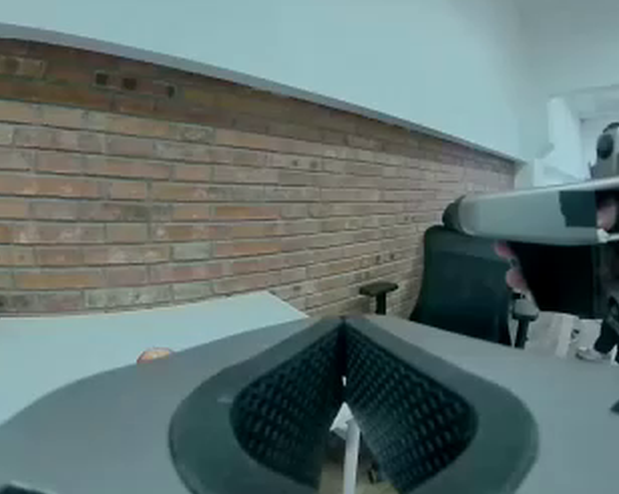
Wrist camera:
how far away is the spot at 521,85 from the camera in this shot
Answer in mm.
2258 mm
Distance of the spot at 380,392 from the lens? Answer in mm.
95 mm
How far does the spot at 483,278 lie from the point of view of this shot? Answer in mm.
1310 mm
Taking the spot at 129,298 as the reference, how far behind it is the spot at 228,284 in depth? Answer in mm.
174 mm
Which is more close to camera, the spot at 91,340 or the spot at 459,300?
the spot at 91,340
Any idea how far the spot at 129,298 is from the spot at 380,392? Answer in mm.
912 mm
